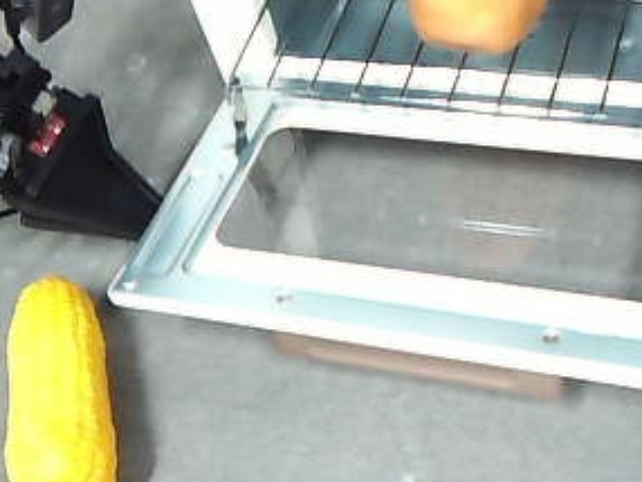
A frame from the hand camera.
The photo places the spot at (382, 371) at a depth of 47.9 centimetres.
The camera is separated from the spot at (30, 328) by 49.2 centimetres.
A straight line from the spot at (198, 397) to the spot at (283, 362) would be 4.4 centimetres long.
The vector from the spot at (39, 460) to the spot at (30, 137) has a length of 15.4 centimetres.
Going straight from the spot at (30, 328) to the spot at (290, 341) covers 12.2 centimetres.
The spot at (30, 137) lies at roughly 49.6 centimetres from the camera.
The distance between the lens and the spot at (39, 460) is 43.7 centimetres.
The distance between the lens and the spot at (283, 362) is 49.3 centimetres.
